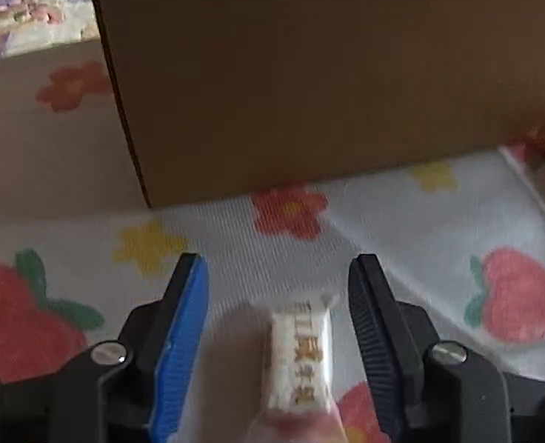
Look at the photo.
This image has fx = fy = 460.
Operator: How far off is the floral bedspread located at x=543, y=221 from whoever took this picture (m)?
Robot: That's 0.198 m.
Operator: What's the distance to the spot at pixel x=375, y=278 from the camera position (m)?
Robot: Estimated at 0.103 m.
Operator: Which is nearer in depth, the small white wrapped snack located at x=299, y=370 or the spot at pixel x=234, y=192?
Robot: The small white wrapped snack located at x=299, y=370 is in front.
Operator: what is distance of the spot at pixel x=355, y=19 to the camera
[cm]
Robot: The spot at pixel x=355, y=19 sits about 14.4 cm away.
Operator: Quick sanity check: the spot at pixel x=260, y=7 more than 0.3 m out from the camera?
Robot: no
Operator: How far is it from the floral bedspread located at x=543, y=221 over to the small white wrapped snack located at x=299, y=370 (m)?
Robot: The distance is about 0.144 m.
